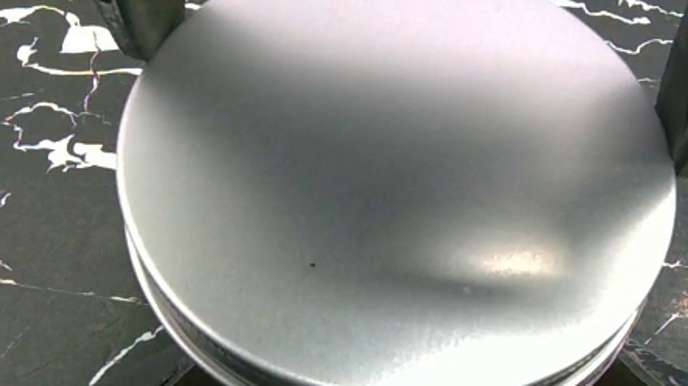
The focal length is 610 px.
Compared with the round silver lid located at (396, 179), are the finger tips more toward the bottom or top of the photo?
bottom
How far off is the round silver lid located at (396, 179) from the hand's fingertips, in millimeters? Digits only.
70
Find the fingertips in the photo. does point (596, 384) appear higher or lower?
lower
